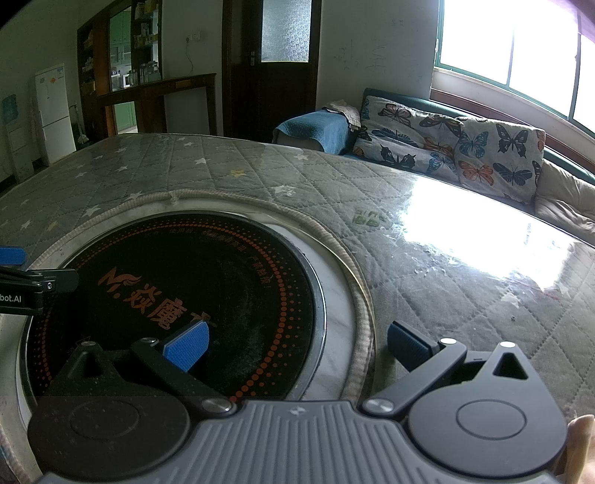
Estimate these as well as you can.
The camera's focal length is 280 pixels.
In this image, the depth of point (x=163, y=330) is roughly 15.6 centimeters.
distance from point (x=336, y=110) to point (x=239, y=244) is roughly 144.5 centimeters
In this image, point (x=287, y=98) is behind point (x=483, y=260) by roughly 179.9 centimeters.
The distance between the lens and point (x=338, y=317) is 17.5 centimeters.
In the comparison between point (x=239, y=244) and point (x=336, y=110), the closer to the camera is point (x=239, y=244).
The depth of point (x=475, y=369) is 7.4 centimeters.
